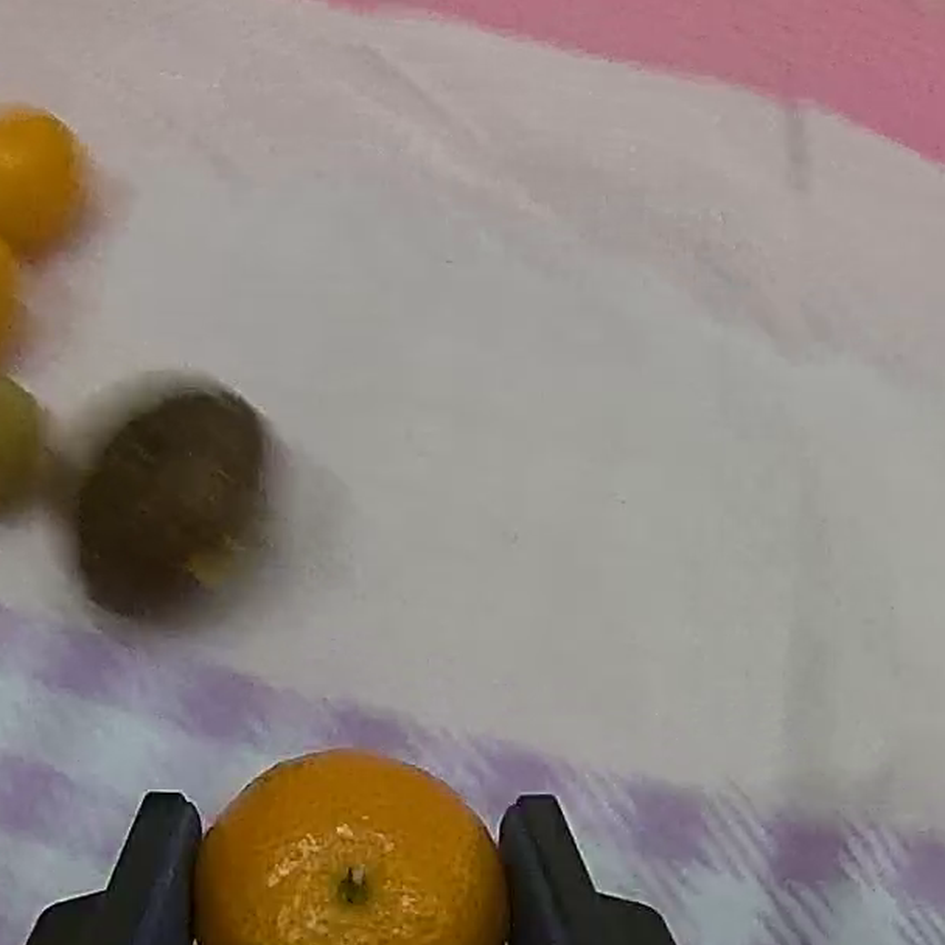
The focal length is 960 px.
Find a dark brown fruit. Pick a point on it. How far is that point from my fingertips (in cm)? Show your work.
Where the fingertips would meet: pixel (354, 840), depth ≈ 12.9 cm
Dark brown fruit: pixel (176, 495), depth ≈ 14.6 cm
Forward = object depth - fingertip depth = 14.6 - 12.9 = 1.7 cm
Right of the fingertips ≈ -2.7 cm
Down from the fingertips ≈ -4.9 cm
Straight-line distance = sqrt(forward^2 + right^2 + down^2) = sqrt(1.7^2 + (-2.7)^2 + (-4.9)^2) = 5.8 cm
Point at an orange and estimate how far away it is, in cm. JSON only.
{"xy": [350, 902], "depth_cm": 9.8}
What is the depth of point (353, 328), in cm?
20.3
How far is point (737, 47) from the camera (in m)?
0.283
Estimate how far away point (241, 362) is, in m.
0.197
